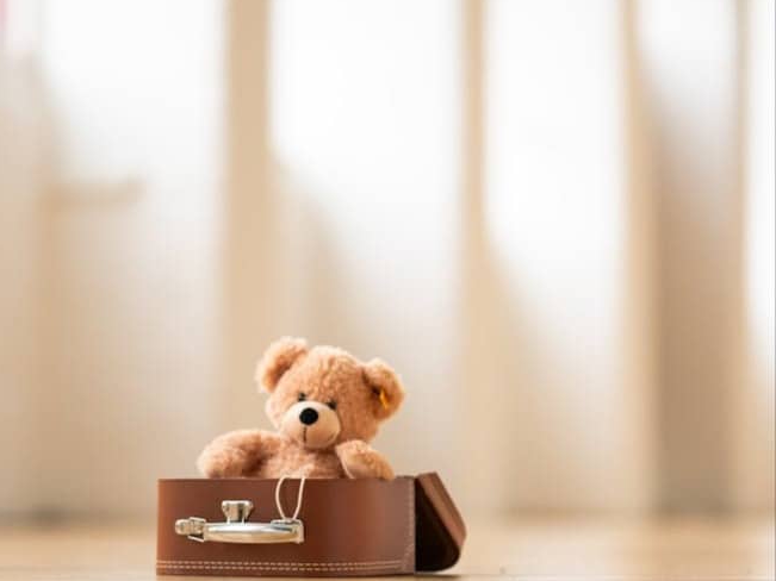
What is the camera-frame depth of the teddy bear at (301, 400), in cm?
201.6
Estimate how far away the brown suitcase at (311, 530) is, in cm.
191.1
